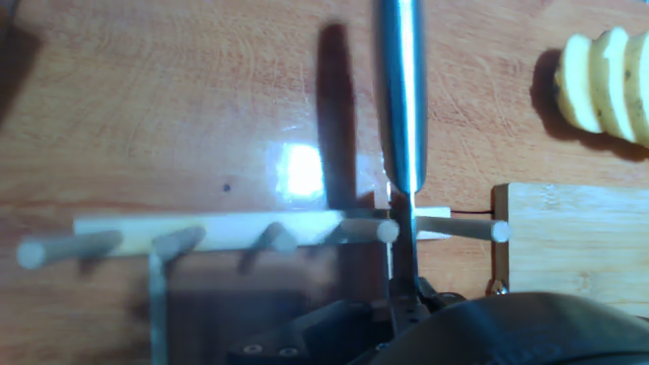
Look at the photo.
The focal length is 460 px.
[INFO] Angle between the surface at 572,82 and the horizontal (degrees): 4
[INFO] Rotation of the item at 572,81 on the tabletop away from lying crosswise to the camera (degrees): 83
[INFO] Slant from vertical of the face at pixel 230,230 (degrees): 86
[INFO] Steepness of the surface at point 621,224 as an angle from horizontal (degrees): 0
